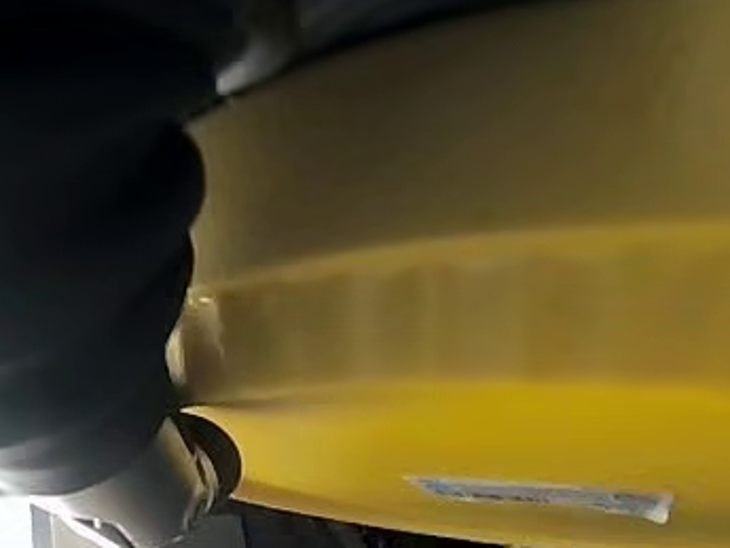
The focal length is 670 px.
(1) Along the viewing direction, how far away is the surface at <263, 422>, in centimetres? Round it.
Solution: Maybe 11 centimetres.
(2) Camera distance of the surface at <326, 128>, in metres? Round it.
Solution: The surface at <326, 128> sits about 0.09 metres away.
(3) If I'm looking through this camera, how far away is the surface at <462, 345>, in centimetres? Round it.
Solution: Close to 8 centimetres.
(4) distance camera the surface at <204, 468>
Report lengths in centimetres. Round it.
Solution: I'd estimate 12 centimetres.
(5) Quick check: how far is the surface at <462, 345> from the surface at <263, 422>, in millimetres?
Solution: Roughly 48 millimetres.
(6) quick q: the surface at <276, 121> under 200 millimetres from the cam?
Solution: yep
